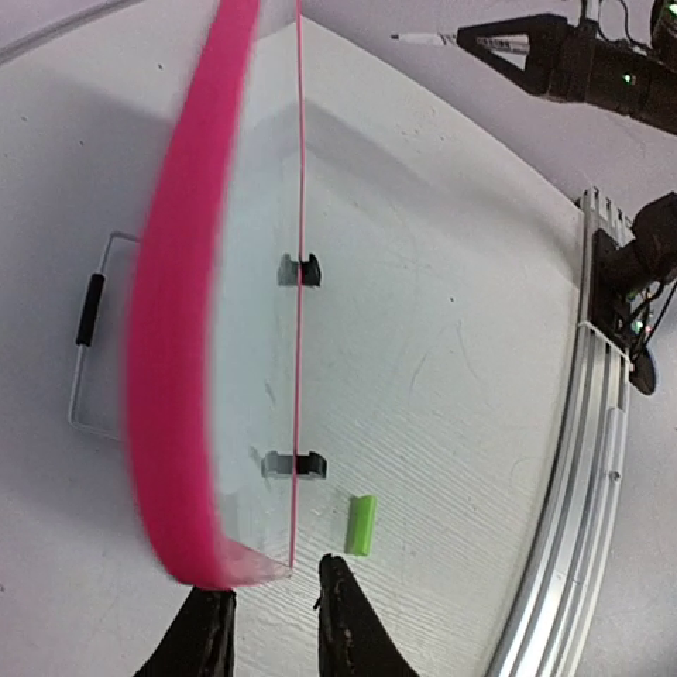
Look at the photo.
[request] How far must the jaws travel forward to reach the level of the green marker located at (x=364, y=507), in centimeters?
[reply] 16.7
[request] The green marker located at (x=364, y=507), left or right of the fingertips, and how much, in centimeters? Use signs: + is right.
[reply] 5.6
